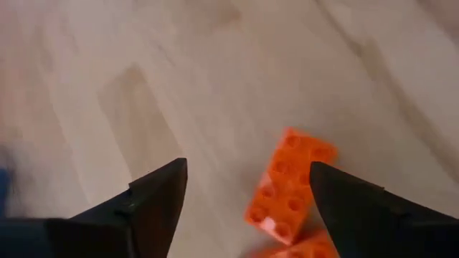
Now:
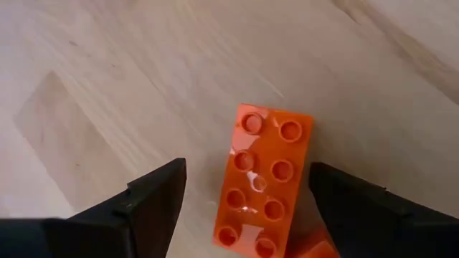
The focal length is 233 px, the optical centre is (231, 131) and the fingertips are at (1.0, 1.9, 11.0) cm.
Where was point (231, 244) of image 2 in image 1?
[259, 222]
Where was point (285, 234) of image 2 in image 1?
[298, 222]
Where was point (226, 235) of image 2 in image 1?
[256, 215]
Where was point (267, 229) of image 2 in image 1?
[286, 217]
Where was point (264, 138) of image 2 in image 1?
[299, 153]
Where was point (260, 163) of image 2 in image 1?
[291, 171]
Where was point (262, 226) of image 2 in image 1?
[283, 213]
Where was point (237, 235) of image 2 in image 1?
[264, 217]
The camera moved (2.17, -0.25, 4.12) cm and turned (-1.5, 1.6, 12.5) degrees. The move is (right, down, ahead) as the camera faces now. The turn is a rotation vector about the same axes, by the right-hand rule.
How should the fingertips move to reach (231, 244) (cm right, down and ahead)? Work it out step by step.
In image 1: (259, 222)
Lens distortion: small
Without the rotation = (259, 222) rotated by (1.5, -1.6, -12.5) degrees = (270, 207)
Parallax in x = 270 - 231 = 39 px
Pixels from centre = 270 - 231 = 39 px
Depth = (focal length × move right - pixels from centre × move ahead) / parallax = (233 × 2.17 - 39 × 4.12) / 39 = (505.61 - 160.68) / 39 = 344.93 / 39 = 8.8 cm
Right of the camera = (x - centre x) × depth / focal length = (231 - 231) × 8.8 / 233 = 0.0 cm
Down from the camera = (y - centre y) × depth / focal length = (244 - 131) × 8.8 / 233 = 4.3 cm
Offset = (right, down, depth) - fingertips = (0.0, 4.3, 8.8) - (1.0, 1.9, 11.0) = (-1.0, 2.4, -2.2) cm
Between the fingers? maybe
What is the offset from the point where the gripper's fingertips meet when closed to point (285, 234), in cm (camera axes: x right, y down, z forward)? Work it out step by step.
In image 1: (298, 222)
Lens distortion: small
Without the rotation = (298, 222) rotated by (1.5, -1.6, -12.5) degrees = (308, 199)
Parallax in y = 199 - 234 = -35 px
Pixels from centre = 199 - 131 = 68 px
Depth = (focal length × move down - pixels from centre × move ahead) / parallax = (233 × (-0.25) - 68 × 4.12) / (-35) = (-58.25 - 280.16) / (-35) = -338.41 / (-35) = 9.7 cm
Right of the camera = (x - centre x) × depth / focal length = (285 - 231) × 9.7 / 233 = 2.2 cm
Down from the camera = (y - centre y) × depth / focal length = (234 - 131) × 9.7 / 233 = 4.3 cm
Offset = (right, down, depth) - fingertips = (2.2, 4.3, 9.7) - (1.0, 1.9, 11.0) = (1.2, 2.4, -1.3) cm
Between the fingers? no
